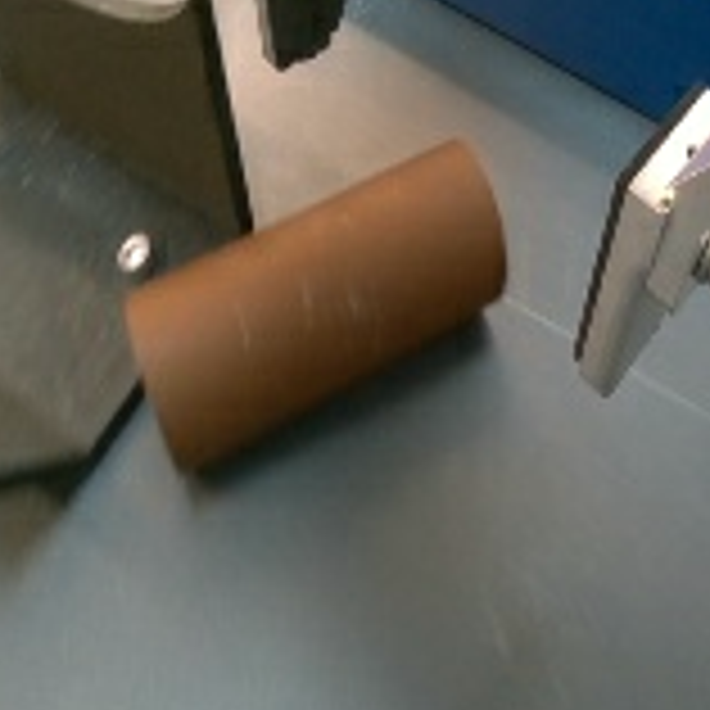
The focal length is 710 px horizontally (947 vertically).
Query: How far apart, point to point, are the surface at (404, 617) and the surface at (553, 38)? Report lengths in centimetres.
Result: 17.6 centimetres
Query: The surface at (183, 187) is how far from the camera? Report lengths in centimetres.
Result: 23.9 centimetres
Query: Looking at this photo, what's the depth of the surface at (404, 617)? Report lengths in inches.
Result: 7.3 inches
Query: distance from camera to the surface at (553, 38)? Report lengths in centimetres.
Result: 26.5 centimetres
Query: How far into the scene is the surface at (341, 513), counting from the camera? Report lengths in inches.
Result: 7.8 inches
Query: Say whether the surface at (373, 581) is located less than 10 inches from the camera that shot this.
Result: Yes
